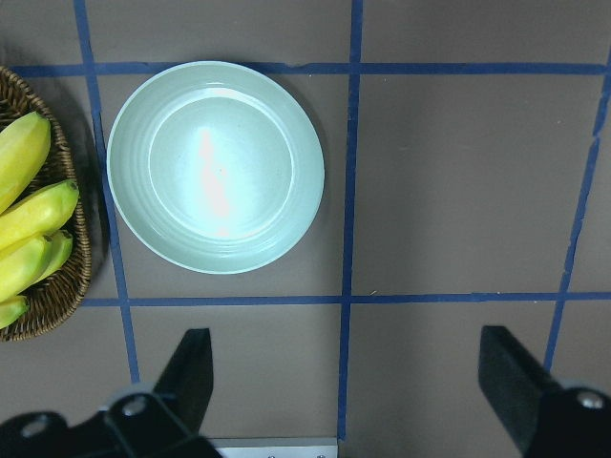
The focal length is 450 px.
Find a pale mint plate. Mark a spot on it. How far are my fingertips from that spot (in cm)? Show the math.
Where the fingertips would meet: at (345, 336), depth: about 15.9 cm
Pale mint plate: at (215, 164), depth: about 42.5 cm
Ahead = object depth - fingertip depth = 42.5 - 15.9 = 26.6 cm
Right of the fingertips: about -10.4 cm
Down from the fingertips: about -9.9 cm
Straight-line distance = sqrt(ahead^2 + right^2 + down^2) = sqrt(26.6^2 + (-10.4)^2 + (-9.9)^2) = 30.2 cm
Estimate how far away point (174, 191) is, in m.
0.430
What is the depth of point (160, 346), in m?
0.498
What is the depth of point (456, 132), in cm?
42.7
